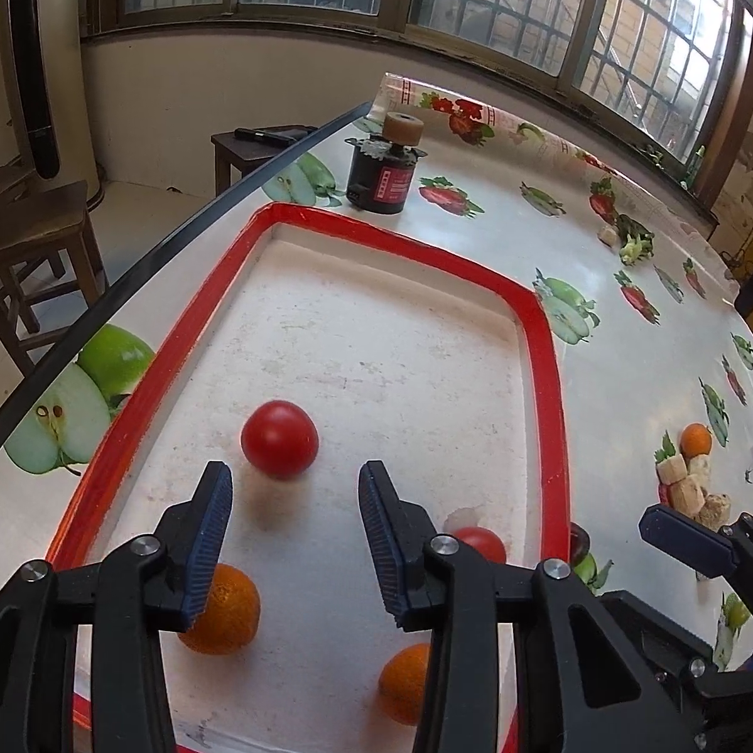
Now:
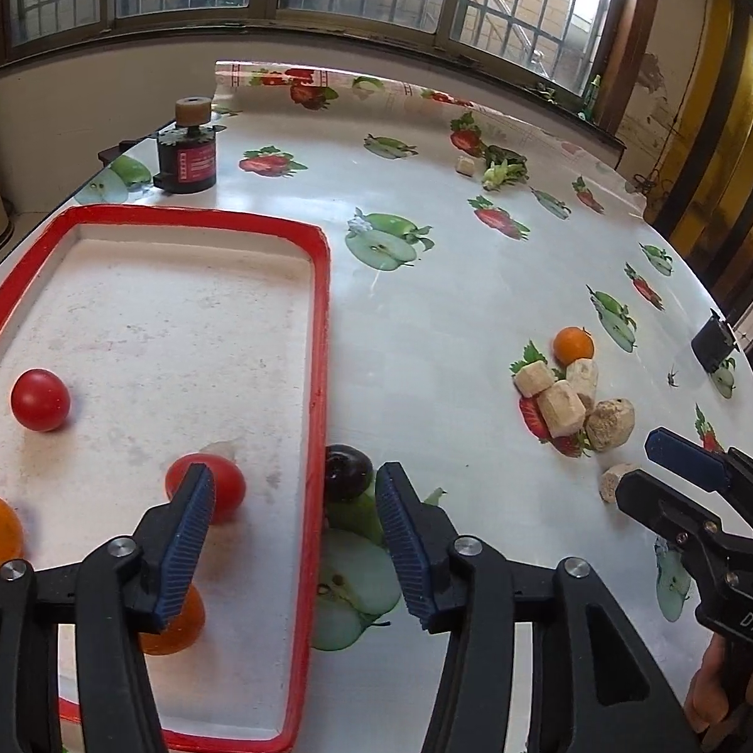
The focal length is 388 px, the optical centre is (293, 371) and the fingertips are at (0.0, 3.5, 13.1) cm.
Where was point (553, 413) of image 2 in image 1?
[684, 502]
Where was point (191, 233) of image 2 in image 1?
[409, 267]
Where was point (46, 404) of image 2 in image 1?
[292, 446]
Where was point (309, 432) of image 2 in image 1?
[543, 507]
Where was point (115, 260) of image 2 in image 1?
[325, 276]
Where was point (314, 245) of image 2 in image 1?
[531, 311]
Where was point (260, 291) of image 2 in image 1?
[481, 348]
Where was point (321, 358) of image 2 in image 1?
[559, 436]
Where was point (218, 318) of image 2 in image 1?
[452, 372]
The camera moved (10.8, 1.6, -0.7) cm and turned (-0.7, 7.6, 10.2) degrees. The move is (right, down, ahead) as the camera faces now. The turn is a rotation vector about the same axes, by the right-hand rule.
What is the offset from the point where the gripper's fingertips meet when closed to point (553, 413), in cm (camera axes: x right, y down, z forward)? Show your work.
Same point in image 1: (684, 502)
Lens distortion: too large to triangulate
Estimated depth ≈ 20.2 cm
Right of the camera ≈ 16.2 cm
Down from the camera ≈ 2.6 cm
From the fingertips = (right, down, depth) - fingertips = (16.2, 2.6, 20.2) - (0.0, 3.5, 13.1) = (16.2, -0.9, 7.1) cm
Between the fingers? no
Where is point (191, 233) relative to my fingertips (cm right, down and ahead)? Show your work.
Same point in image 1: (409, 267)
Lens distortion: too large to triangulate
Estimated depth ≈ 26.7 cm
Right of the camera ≈ -7.5 cm
Down from the camera ≈ -10.2 cm
From the fingertips = (right, down, depth) - fingertips = (-7.5, -10.2, 26.7) - (0.0, 3.5, 13.1) = (-7.5, -13.7, 13.6) cm
Between the fingers? no
